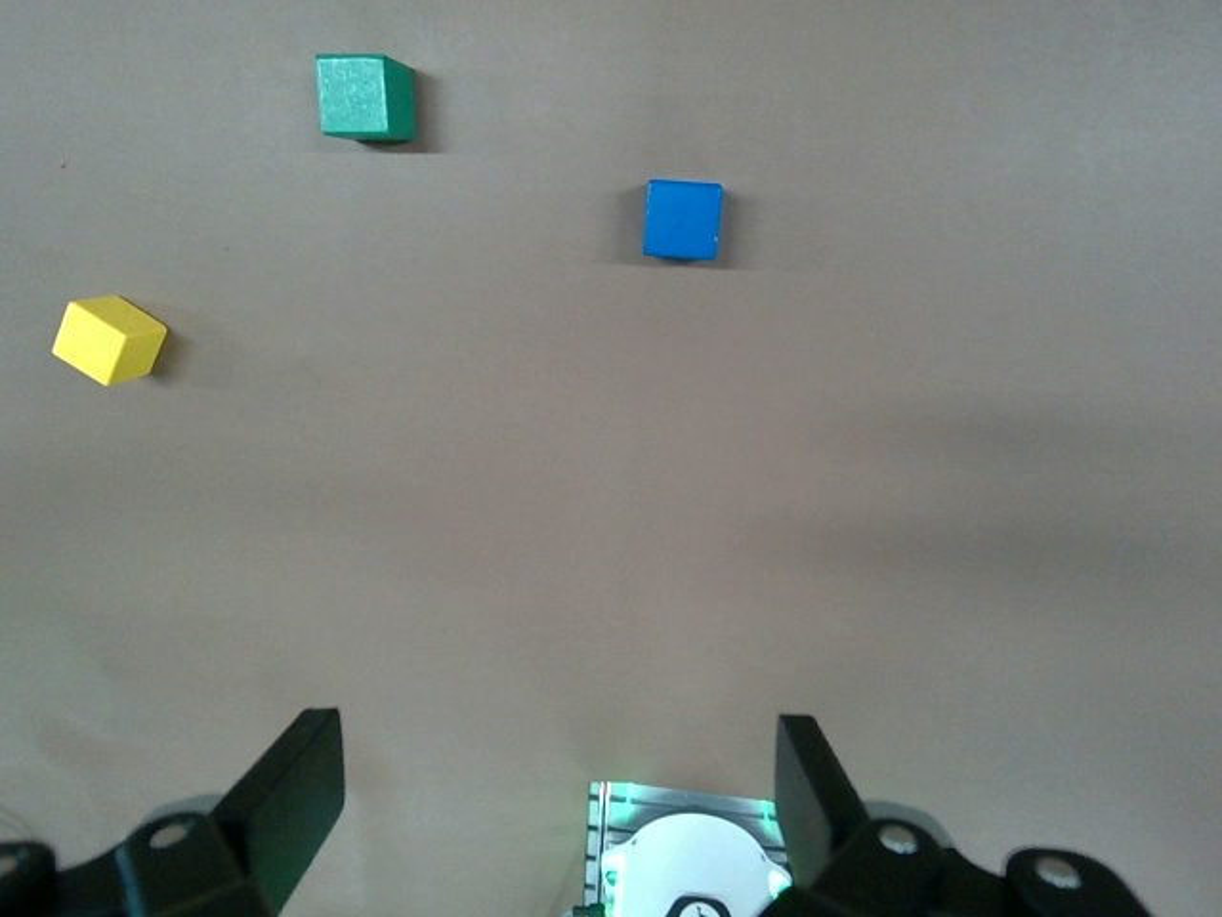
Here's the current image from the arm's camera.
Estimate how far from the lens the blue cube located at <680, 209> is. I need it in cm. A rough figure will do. About 50 cm from the camera.
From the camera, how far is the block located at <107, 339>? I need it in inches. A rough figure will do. Approximately 22 in.
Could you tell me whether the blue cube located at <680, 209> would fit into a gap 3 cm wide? no
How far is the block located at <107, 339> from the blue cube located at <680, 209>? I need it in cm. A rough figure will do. Somewhere around 45 cm.
